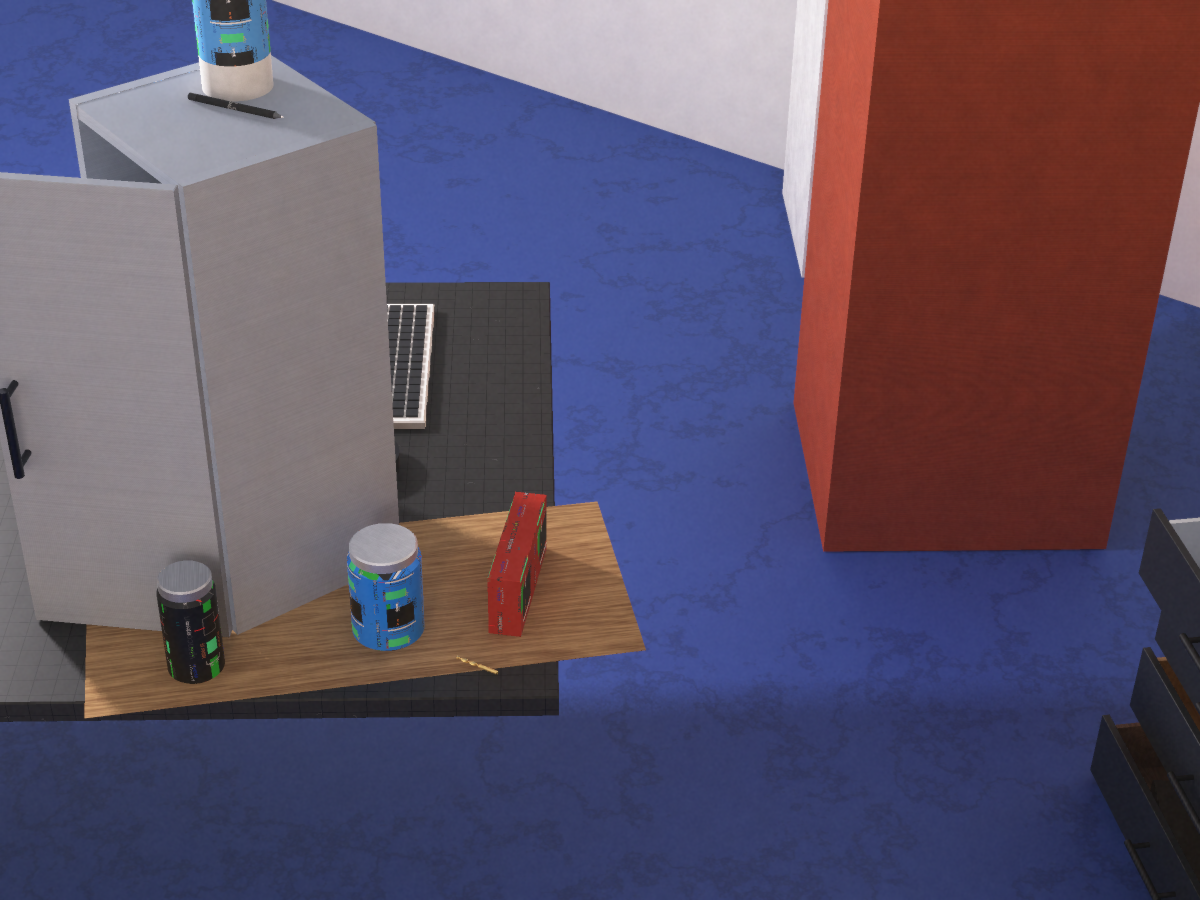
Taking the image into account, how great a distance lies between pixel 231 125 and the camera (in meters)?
2.032

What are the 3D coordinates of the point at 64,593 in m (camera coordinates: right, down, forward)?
(-0.612, 0.164, 2.238)

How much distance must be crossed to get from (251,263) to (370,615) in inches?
17.03

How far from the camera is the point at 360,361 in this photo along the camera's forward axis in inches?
85.74

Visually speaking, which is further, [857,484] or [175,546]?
[857,484]

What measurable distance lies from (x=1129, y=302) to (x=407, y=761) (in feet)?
4.632

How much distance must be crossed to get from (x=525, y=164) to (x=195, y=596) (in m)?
2.822

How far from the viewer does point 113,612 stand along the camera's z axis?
2.246 metres

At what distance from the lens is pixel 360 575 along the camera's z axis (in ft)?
7.132

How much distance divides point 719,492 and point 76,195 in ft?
6.411

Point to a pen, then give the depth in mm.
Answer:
[234,106], 2055 mm

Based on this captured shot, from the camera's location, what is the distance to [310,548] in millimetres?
2265

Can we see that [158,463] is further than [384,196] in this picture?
No

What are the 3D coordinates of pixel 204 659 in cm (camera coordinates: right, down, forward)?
(-43.7, 23.2, 216.4)

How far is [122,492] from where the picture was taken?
2.142 m

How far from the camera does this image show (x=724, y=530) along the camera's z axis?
3.611m

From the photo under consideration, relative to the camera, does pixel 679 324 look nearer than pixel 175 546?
No

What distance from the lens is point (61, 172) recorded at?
472.2cm

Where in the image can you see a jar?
(190, 622)
